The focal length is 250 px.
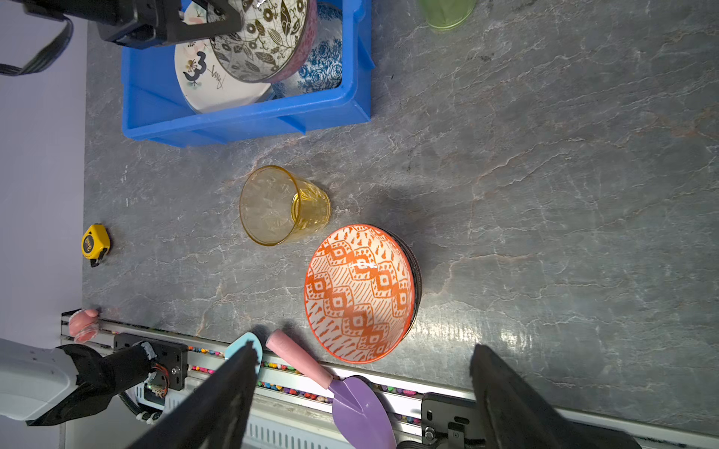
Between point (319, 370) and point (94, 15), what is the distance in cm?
39.4

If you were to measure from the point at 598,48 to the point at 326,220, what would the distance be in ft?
1.121

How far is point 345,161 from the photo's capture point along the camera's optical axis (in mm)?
347

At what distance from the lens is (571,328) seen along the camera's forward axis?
25.5 centimetres

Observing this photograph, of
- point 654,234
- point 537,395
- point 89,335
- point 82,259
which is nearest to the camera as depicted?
point 537,395

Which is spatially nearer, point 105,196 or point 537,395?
point 537,395

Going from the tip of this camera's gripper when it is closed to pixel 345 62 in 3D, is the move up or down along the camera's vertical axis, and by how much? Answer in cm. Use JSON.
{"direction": "up", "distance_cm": 18.8}

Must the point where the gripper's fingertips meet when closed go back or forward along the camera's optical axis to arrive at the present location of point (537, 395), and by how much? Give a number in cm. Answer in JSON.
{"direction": "back", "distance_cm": 2.5}

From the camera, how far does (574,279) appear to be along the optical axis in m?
0.255

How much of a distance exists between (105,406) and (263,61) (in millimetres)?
540

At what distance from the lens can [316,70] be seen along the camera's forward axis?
345mm

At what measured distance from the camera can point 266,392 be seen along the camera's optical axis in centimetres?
38.7

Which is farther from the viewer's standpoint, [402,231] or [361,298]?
[402,231]

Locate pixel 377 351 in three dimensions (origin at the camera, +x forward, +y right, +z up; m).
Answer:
(0.221, 0.012, -0.111)

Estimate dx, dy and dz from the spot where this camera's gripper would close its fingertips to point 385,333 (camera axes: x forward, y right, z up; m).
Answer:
(0.149, 0.022, -0.055)

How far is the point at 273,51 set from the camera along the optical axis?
11.42 inches

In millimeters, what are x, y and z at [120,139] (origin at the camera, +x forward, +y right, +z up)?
(534, -517, 154)

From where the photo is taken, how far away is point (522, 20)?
0.909 feet

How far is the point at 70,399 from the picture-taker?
13.56 inches

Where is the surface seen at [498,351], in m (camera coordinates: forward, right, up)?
(0.277, 0.148, -0.139)

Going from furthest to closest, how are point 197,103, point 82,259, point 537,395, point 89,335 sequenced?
point 82,259
point 89,335
point 197,103
point 537,395

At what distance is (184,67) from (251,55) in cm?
19.1

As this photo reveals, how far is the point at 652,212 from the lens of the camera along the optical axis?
23.6 cm

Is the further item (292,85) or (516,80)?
(292,85)

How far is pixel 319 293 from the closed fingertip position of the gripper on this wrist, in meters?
0.184

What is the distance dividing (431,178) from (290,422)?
38.1cm

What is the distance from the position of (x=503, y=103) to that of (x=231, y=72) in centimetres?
29.5
